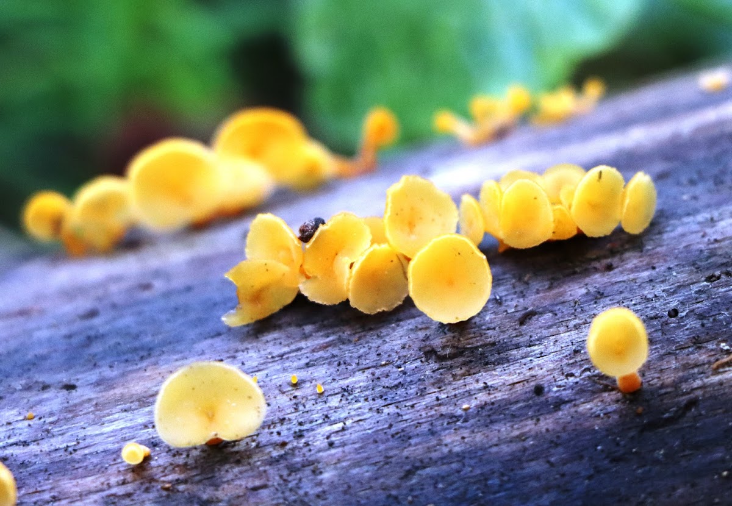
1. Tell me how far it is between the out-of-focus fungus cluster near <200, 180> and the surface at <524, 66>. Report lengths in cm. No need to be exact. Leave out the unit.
2
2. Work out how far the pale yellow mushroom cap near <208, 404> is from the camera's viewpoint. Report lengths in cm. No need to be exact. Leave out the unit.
2
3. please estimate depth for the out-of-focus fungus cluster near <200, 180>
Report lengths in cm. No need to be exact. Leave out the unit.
3
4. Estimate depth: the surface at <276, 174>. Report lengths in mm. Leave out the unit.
35
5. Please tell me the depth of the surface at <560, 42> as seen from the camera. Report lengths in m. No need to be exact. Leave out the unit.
0.04
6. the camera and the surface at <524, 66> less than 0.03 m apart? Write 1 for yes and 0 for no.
0
